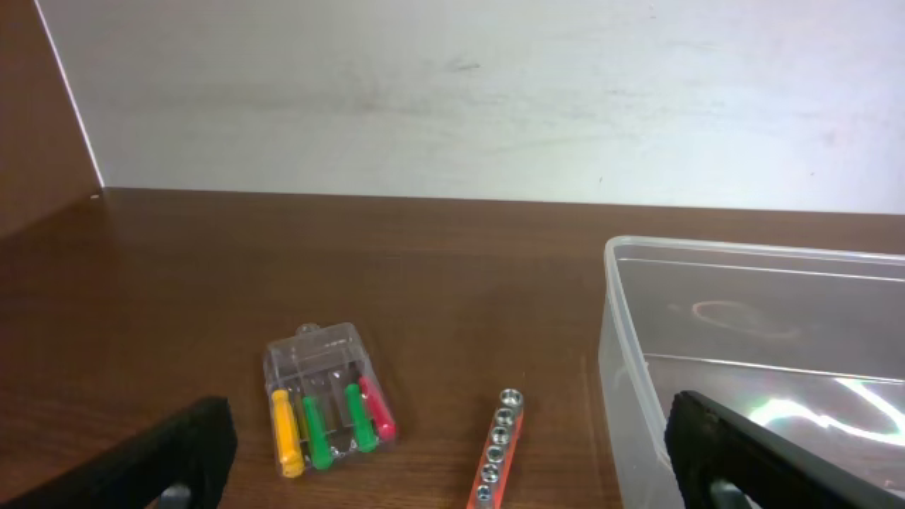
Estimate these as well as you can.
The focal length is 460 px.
[request] Tell me the width of the screwdriver case in the real world. I need it in centimetres.
[reply] 7.3 cm
[request] At what distance from the camera does the screwdriver case appear in centimetres?
[reply] 30.2 cm
[request] distance from camera to the container at (761,325) in centimetres?
[reply] 33.0 cm
